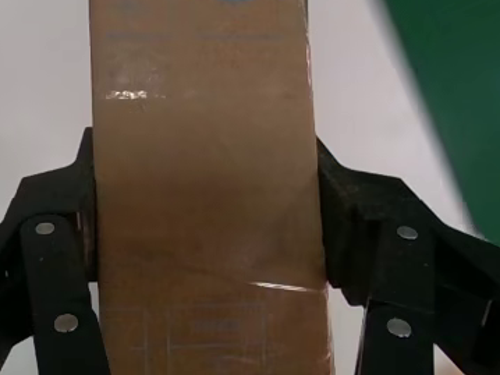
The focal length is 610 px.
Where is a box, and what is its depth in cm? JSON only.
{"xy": [212, 264], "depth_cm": 13.9}
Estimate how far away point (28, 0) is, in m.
0.48
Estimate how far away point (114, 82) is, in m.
0.14
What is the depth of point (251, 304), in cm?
13.9
